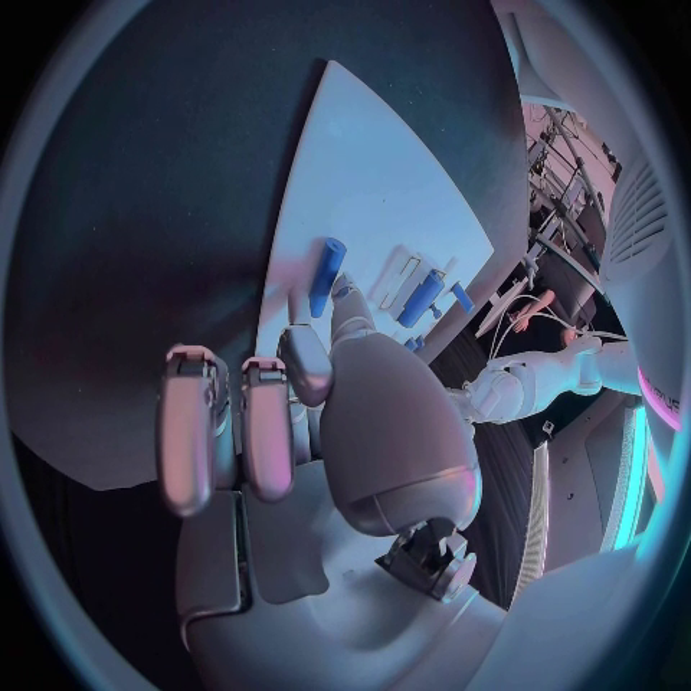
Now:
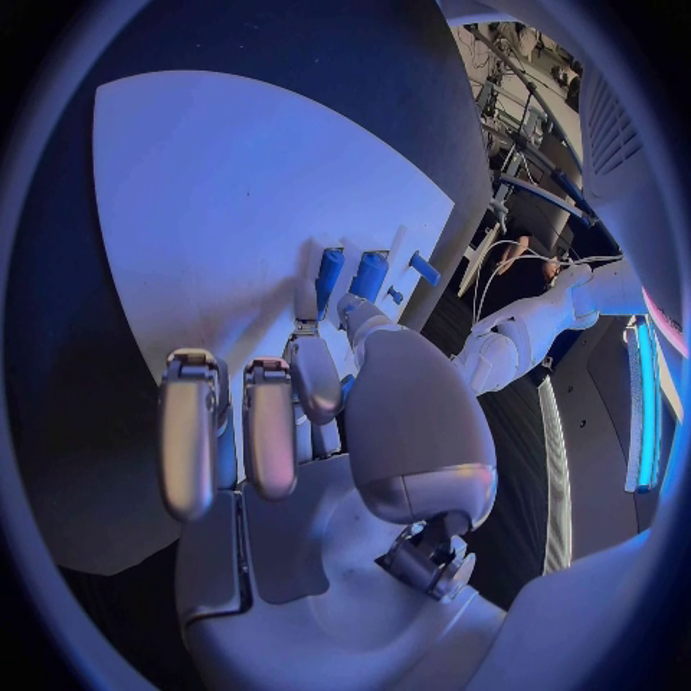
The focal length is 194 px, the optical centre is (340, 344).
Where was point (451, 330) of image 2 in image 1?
[462, 367]
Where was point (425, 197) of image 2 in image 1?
[475, 240]
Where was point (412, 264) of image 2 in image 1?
[453, 290]
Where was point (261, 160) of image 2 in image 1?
[397, 181]
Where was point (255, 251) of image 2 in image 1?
[370, 238]
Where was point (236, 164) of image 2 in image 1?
[384, 177]
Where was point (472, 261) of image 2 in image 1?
[496, 307]
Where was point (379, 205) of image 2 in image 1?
[445, 237]
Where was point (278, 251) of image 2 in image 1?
[382, 245]
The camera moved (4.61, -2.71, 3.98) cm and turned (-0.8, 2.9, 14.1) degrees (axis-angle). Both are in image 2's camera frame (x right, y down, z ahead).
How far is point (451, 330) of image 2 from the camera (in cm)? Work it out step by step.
In image 1: (462, 367)
Lens distortion: too large to triangulate
Depth by eye ~ 180.0 cm
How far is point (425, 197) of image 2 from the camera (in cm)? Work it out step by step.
In image 1: (475, 240)
Lens distortion: too large to triangulate
Depth by eye ~ 18.8 cm
